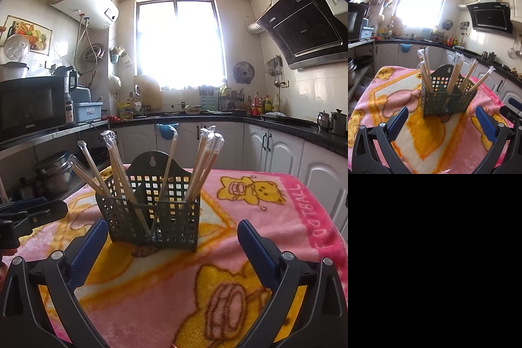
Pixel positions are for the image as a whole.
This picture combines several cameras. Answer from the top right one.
Does point (448, 42) lie farther from the camera than the dark green perforated utensil basket at (447, 99)? True or false?
Answer: true
Farther one, point (427, 17) or point (446, 121)?
Answer: It would be point (427, 17).
Which is farther from the spot the photo was taken from, point (413, 27) or point (414, 151)?
Answer: My answer is point (413, 27).
Give the depth of point (427, 27) relative to the camera. Round it.
Answer: That's 1.58 m.
Taking depth into account, what's the distance between point (448, 42) and the dark green perforated utensil basket at (447, 99)? Round it.
Answer: Just about 1.74 m.
Work out how far point (494, 141) is from the camera's viewpoint. Round it.
Answer: Approximately 0.05 m.
How long would a straight line from point (414, 151) to point (427, 17) be? Round it.
Answer: About 2.23 m, straight-line.
